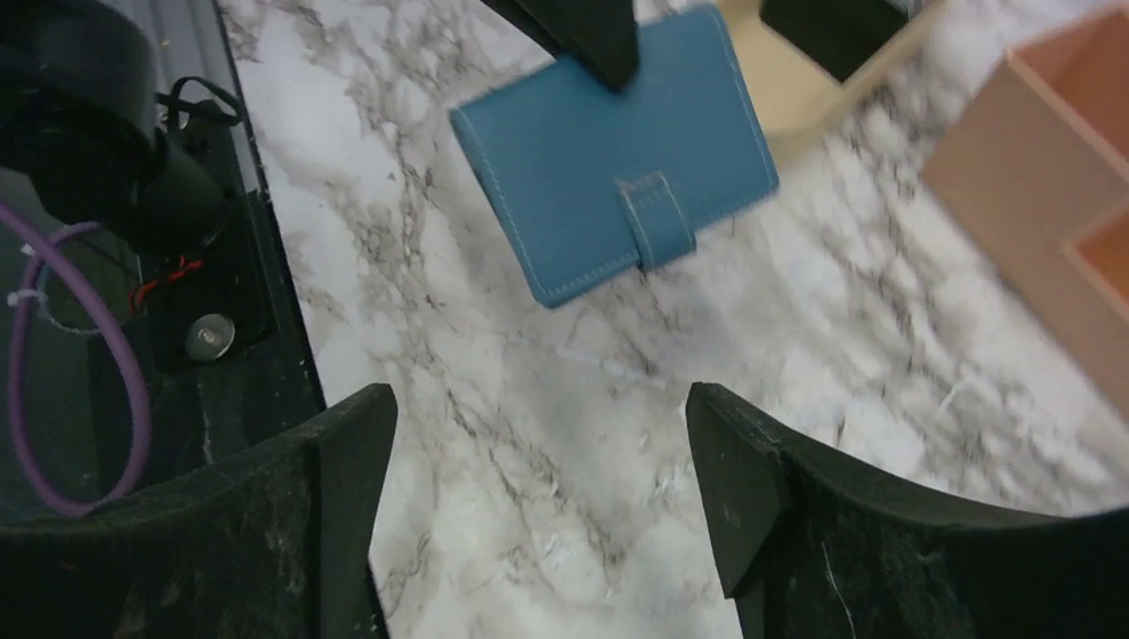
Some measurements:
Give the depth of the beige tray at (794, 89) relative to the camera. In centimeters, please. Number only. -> 36.4
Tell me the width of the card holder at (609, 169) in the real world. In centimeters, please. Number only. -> 7.2
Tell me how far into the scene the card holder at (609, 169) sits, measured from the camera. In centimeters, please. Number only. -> 20.3
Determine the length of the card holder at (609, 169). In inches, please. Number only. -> 4.0
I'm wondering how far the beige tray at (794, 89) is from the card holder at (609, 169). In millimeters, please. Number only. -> 227
